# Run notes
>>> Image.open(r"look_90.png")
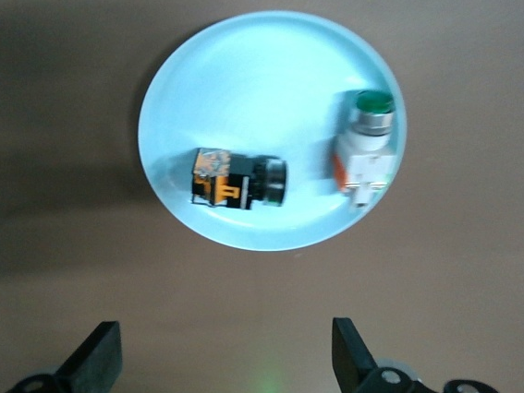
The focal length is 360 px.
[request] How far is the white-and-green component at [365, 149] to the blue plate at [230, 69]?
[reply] About 10.4 centimetres.
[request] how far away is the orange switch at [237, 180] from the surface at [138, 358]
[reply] About 30.4 centimetres.
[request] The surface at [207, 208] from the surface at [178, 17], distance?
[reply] About 14.5 centimetres.
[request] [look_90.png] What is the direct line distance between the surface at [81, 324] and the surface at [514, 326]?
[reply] About 48.3 centimetres.
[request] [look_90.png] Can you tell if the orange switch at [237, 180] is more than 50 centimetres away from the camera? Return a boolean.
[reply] False
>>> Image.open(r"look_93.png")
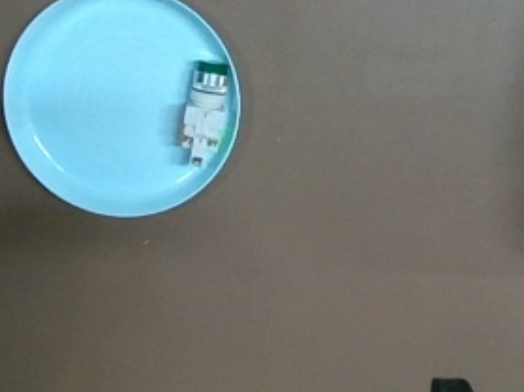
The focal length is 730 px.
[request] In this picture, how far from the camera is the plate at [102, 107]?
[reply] About 58.1 centimetres.
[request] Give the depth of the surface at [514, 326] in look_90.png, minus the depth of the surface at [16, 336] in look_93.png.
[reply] -23.1 centimetres.
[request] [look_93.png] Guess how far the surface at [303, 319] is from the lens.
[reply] About 64.1 centimetres.
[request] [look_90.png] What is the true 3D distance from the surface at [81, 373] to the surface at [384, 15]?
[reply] About 24.1 centimetres.
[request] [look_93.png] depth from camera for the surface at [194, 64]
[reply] About 57.2 centimetres.
